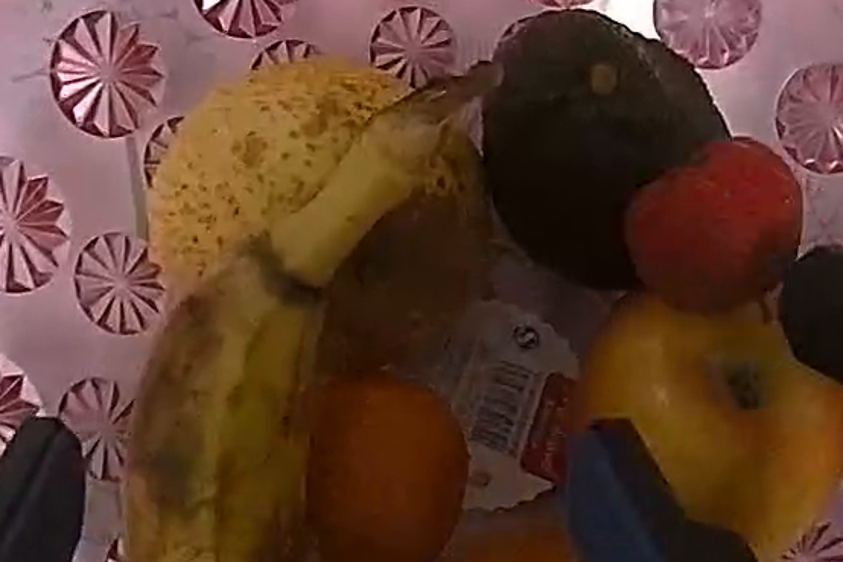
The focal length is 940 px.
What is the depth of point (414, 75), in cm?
24.2
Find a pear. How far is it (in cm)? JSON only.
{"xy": [257, 142], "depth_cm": 17.3}
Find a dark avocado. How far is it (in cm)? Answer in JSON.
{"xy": [586, 142], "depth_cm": 17.1}
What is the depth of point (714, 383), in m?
0.165
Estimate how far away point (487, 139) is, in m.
0.185
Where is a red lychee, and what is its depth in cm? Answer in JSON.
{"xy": [711, 220], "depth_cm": 15.8}
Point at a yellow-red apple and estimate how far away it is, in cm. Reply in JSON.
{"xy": [723, 410], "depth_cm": 16.2}
